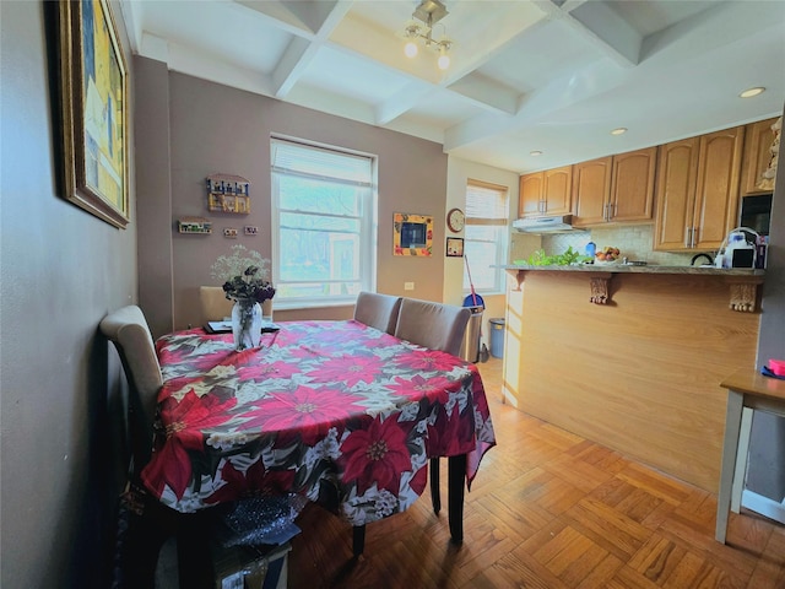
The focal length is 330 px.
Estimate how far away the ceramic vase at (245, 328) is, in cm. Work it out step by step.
Endpoints: (243, 300), (243, 350)
Actual size ≈ 23.8 cm
Apparent size = 350 - 300 = 50 px
Distance = focal length × actual size / apparent size = 330 × 23.8 / 50 = 157.1 cm
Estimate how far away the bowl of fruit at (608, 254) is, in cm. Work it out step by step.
Endpoints: (595, 254), (620, 254)
Actual size ≈ 28.8 cm
Apparent size = 620 - 595 = 25 px
Distance = focal length × actual size / apparent size = 330 × 28.8 / 25 = 380.2 cm
